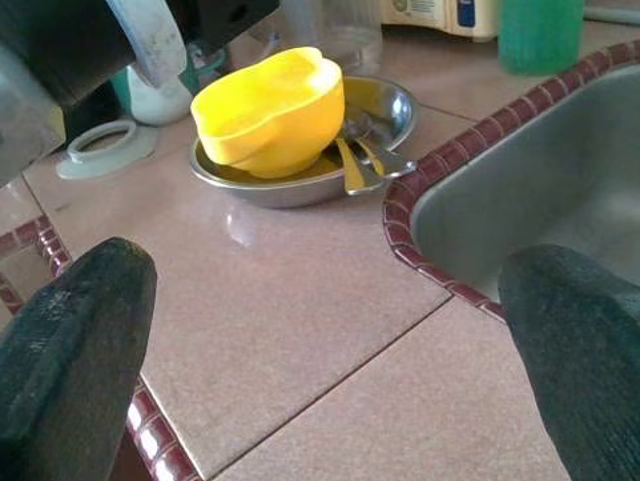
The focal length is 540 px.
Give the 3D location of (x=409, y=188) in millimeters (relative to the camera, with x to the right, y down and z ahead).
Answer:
(56, -33, 341)

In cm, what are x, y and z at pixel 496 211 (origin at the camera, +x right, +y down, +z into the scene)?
(13.1, -2.2, 40.4)

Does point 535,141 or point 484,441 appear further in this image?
point 535,141

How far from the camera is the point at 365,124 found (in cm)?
35.5

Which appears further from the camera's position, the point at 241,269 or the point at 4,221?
the point at 4,221

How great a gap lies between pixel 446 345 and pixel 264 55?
36.1 cm

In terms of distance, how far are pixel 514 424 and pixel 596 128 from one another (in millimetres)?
324

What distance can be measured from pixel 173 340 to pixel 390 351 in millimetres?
111

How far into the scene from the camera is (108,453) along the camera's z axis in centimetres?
7.3

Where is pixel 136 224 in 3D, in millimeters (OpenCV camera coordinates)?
(-130, -12, 367)

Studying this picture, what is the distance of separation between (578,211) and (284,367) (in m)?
0.341

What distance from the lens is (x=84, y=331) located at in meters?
0.067

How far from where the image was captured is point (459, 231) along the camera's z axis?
0.381 meters

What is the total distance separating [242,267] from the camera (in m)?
0.306

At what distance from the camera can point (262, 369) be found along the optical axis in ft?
0.805

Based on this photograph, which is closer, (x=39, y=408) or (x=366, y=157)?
(x=39, y=408)

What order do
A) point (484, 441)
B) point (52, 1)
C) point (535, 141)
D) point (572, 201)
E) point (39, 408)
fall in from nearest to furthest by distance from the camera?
point (39, 408) → point (52, 1) → point (484, 441) → point (535, 141) → point (572, 201)

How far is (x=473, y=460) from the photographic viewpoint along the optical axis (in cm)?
19.5

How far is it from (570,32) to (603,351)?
0.403m

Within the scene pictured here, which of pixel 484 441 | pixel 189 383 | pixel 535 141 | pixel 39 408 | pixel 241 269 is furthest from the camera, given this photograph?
pixel 535 141

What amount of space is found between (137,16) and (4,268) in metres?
0.353

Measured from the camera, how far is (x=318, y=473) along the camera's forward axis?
20.2cm

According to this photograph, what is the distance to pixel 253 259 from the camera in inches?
12.22
